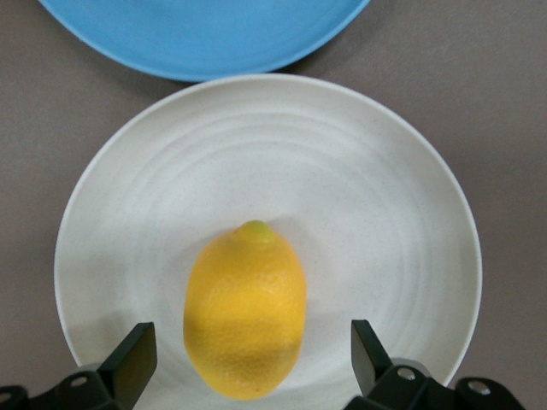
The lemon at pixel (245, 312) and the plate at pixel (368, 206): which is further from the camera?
the plate
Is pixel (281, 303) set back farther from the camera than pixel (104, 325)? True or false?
false
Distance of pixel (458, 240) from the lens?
16.8 cm
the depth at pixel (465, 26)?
17.7 cm
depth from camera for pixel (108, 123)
18.4 cm
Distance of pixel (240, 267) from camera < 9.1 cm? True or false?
false
